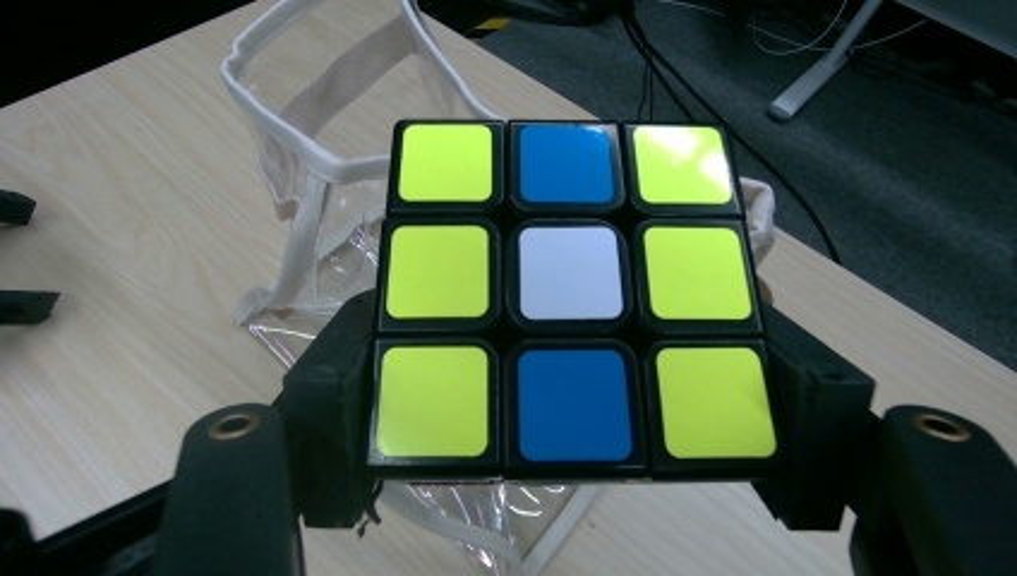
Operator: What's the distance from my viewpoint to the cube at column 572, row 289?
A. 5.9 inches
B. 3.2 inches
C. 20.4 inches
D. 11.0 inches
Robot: B.
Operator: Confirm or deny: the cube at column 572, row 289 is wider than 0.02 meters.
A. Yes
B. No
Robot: A.
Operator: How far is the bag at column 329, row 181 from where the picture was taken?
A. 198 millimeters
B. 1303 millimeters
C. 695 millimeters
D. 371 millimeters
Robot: A.
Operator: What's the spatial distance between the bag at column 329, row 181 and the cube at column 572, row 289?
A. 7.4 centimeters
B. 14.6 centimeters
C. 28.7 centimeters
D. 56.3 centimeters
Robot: B.
